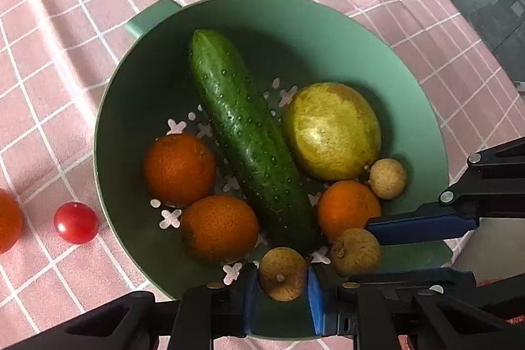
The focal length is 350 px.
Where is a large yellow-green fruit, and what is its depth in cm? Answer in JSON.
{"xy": [331, 131], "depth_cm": 19.8}
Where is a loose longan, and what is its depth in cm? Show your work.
Position in the image: (386, 172)
Edge pixels: (376, 161), (400, 195)
Size in the image = sqrt((400 - 376)^2 + (195 - 161)^2) = 42 px
True size: about 2.6 cm
Depth = focal length * true size / size in the image = 350 * 2.6 / 42 = 21.7 cm
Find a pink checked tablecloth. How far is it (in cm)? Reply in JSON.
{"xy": [7, 66], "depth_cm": 19.5}
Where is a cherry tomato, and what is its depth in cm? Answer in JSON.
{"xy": [75, 222], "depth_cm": 17.4}
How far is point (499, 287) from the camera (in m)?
0.103
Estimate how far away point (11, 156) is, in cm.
18.5
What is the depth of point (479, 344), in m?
0.061
